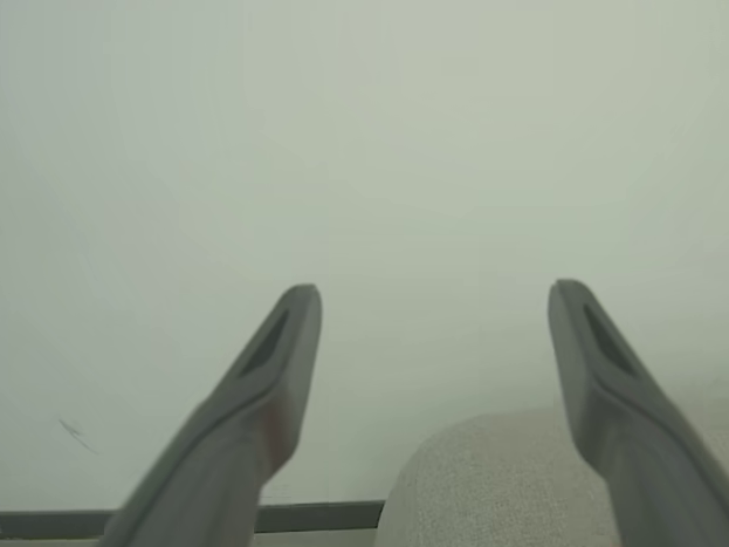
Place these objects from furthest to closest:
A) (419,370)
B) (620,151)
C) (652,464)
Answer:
(419,370)
(620,151)
(652,464)

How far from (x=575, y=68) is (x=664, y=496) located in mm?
618

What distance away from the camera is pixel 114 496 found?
837 mm

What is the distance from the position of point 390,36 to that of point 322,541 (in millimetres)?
673

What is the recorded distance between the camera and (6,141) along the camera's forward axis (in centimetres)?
68.1

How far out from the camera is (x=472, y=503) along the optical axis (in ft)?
1.253

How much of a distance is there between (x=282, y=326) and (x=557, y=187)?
0.605m

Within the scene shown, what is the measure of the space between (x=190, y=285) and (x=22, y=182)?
21.4 cm

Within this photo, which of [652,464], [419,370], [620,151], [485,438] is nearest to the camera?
[652,464]

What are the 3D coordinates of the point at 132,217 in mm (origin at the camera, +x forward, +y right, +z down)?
(698, -267, -65)

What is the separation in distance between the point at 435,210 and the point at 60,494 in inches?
26.65

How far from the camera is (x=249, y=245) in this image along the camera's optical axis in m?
0.700

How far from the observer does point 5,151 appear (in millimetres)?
685

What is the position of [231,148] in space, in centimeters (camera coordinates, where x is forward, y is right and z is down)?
(66.4, -14.5, -13.8)

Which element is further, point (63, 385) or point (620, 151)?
point (63, 385)

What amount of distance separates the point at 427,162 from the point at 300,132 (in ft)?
0.467

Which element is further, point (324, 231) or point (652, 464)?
point (324, 231)

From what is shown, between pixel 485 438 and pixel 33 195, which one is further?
pixel 33 195

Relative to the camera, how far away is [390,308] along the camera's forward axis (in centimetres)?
71.4

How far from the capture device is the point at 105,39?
0.638m

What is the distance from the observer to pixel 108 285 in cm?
72.9

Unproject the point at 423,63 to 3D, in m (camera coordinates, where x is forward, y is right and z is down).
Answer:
(0.617, 0.062, -0.216)

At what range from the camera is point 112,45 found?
0.639m
